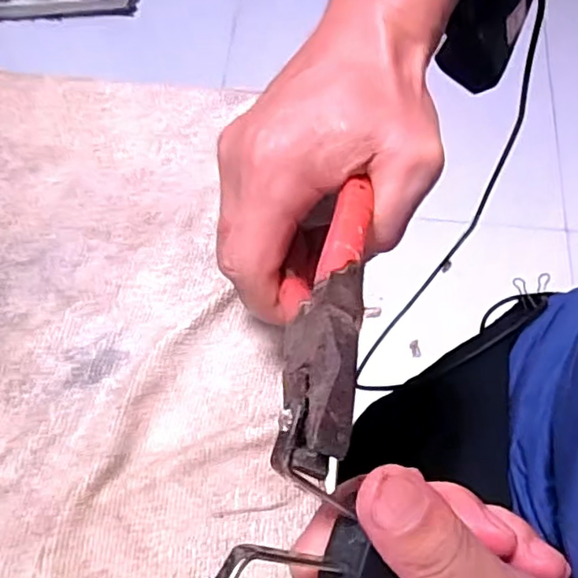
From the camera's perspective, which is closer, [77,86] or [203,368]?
[203,368]

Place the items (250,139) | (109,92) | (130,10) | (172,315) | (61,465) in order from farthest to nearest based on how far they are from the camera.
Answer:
(130,10) → (109,92) → (172,315) → (61,465) → (250,139)

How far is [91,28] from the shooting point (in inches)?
64.57

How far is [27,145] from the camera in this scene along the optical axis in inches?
15.49

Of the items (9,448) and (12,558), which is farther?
(9,448)

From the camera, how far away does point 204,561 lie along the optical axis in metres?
0.257

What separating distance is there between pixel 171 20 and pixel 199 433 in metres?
1.595

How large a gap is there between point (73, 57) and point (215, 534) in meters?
1.655

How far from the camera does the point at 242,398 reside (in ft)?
0.981

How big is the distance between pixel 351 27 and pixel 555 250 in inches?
42.64

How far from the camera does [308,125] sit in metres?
0.245

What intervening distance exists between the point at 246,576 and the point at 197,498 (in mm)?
42

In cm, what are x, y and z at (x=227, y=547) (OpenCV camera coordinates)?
(-2.7, 11.5, 26.0)

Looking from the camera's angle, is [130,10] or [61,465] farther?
[130,10]

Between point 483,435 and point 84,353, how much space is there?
0.305 meters

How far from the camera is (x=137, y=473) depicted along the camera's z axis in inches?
11.00

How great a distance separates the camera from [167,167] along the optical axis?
1.250ft

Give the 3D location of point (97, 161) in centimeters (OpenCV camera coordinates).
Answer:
(-11.0, -7.2, 38.6)

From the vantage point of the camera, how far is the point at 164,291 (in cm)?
33.5

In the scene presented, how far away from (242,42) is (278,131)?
62.78 inches

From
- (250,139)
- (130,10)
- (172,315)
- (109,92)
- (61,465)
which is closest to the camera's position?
(250,139)

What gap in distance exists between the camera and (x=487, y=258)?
1.234m

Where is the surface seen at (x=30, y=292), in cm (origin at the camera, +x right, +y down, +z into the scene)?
(-13.4, 0.5, 33.9)
